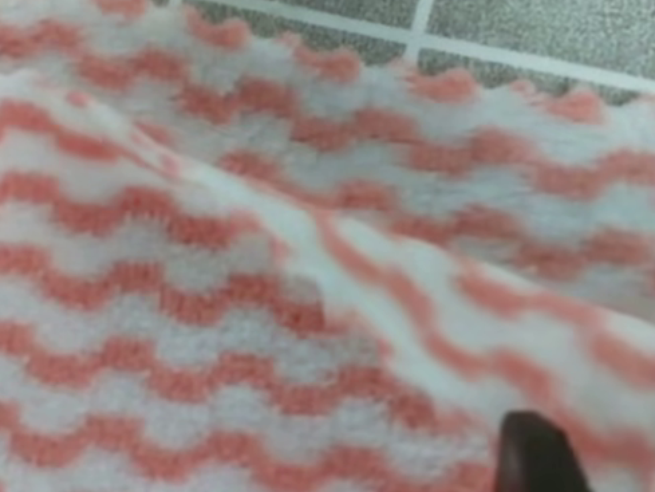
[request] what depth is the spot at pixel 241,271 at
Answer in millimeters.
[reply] 151 mm.
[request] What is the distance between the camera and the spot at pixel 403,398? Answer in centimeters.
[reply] 14.3 cm.
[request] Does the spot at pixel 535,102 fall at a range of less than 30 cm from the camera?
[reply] Yes.
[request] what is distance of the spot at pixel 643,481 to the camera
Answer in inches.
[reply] 5.3 in.
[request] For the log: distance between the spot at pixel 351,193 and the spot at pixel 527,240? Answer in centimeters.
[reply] 3.3 cm.
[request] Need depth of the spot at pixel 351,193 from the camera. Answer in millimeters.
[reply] 152 mm.
